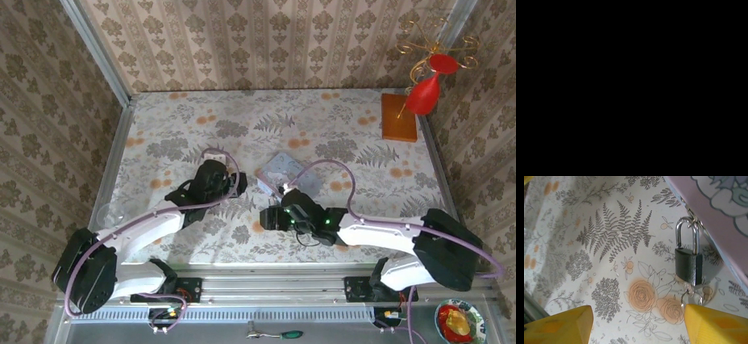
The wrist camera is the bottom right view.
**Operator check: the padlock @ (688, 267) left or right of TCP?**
right

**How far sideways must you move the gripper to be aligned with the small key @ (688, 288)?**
5.2 centimetres right

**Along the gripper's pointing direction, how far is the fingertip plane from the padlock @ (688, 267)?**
3.8 centimetres

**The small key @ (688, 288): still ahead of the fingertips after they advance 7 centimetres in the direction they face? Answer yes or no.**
no

